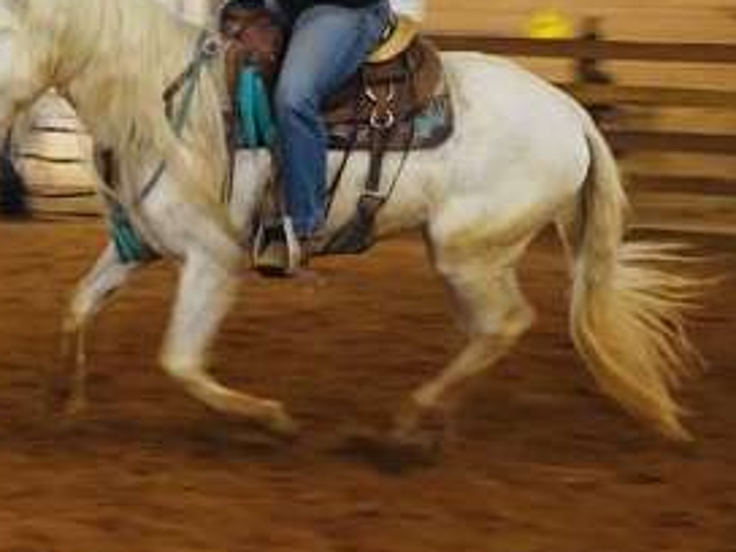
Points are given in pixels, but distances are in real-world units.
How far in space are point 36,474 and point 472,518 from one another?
1.39 metres

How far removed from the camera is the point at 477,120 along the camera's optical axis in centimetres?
604

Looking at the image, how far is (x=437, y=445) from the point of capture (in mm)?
5935

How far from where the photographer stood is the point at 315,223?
18.9ft

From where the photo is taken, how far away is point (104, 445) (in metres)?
5.84

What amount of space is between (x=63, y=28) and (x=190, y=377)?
123cm

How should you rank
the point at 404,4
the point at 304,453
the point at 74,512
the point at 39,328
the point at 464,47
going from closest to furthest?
the point at 74,512
the point at 304,453
the point at 39,328
the point at 464,47
the point at 404,4

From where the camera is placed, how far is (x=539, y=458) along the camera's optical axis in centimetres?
603

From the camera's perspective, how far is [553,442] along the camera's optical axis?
248 inches

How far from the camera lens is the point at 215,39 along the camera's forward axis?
19.1ft

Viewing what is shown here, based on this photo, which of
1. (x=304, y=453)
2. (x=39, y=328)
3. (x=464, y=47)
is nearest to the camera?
(x=304, y=453)

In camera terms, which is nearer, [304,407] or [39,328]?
[304,407]

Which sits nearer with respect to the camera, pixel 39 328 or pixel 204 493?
pixel 204 493

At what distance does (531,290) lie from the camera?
392 inches

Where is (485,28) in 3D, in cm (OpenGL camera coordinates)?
(111, 235, -1626)

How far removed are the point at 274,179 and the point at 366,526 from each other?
1.30m

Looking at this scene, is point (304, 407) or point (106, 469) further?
point (304, 407)

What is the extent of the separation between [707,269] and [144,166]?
6221 millimetres

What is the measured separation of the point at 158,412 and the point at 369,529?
162 cm

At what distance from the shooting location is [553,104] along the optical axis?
6170 mm

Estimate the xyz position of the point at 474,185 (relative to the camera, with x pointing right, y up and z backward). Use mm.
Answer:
(372, 318, -6012)

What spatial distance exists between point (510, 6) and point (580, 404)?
9.83 metres

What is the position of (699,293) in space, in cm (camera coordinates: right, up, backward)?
(190, -10, -999)
